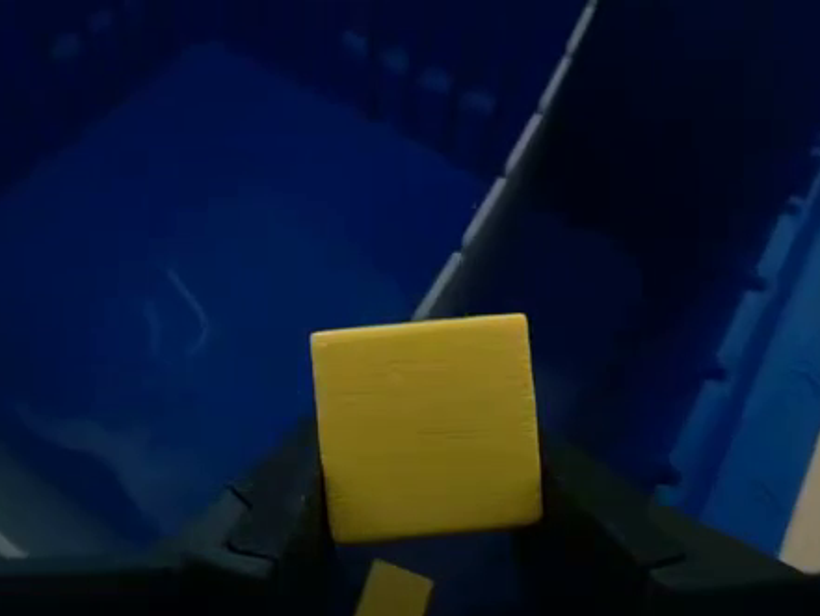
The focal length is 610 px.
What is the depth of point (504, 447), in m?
0.086
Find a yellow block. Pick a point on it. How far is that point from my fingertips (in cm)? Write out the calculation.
Where the fingertips would meet: at (419, 441), depth: about 10.9 cm
Yellow block: at (426, 427), depth: about 8.6 cm
Forward = object depth - fingertip depth = 8.6 - 10.9 = -2.3 cm
Right of the fingertips: about -0.1 cm
Down from the fingertips: about -0.6 cm
Distance = sqrt(forward^2 + right^2 + down^2) = sqrt((-2.3)^2 + (-0.1)^2 + (-0.6)^2) = 2.4 cm
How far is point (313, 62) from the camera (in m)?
0.444
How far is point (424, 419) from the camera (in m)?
0.086
